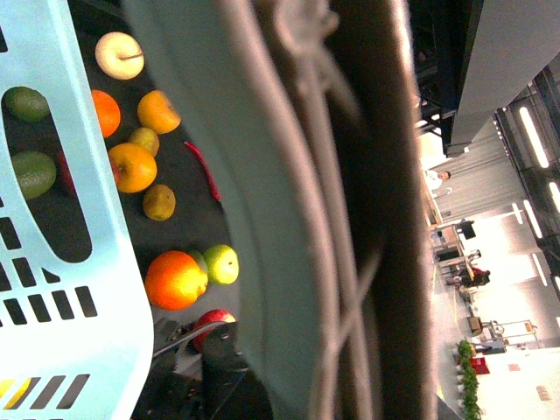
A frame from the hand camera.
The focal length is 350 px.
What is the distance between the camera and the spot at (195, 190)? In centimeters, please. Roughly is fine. 74 cm
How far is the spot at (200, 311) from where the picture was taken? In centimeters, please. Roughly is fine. 66 cm
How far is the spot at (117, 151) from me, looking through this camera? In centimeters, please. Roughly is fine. 55 cm
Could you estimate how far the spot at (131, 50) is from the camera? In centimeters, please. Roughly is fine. 62 cm
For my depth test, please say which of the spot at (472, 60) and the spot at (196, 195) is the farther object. The spot at (196, 195)
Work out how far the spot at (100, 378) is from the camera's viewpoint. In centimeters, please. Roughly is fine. 21 cm
